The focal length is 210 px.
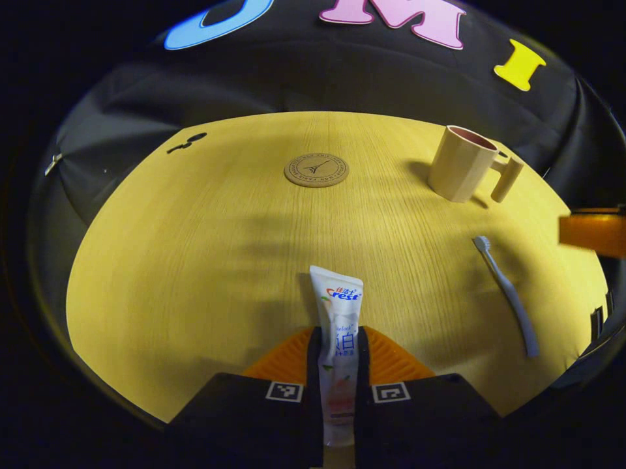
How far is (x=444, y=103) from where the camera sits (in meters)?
0.40

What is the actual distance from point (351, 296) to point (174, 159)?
45.3cm

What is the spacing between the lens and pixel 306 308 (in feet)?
0.51

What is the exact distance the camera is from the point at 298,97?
1.511 ft

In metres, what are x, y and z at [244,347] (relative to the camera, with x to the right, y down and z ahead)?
(-0.056, 0.097, 0.134)

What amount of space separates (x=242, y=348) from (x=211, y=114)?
0.66 meters

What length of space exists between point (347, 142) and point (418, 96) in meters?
0.33

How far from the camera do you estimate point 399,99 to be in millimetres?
431

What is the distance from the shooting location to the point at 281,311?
0.15 metres

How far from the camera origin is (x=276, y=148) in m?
0.34

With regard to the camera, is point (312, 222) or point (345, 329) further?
point (312, 222)

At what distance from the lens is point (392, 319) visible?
5.75 inches

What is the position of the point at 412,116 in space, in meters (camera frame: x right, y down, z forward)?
(0.283, -0.410, 0.484)

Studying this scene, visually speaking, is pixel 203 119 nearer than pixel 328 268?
No

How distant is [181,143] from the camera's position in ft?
1.34

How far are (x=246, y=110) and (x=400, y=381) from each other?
2.252 ft

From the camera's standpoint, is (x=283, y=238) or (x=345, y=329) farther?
(x=283, y=238)

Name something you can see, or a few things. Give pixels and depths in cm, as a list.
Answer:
- white toothpaste tube (338, 306): 13.5 cm
- wooden desktop (198, 247): 19.8 cm
- round cork coaster (316, 170): 28.1 cm
- beige cup (462, 163): 20.0 cm
- pale grey toothbrush (509, 292): 14.1 cm
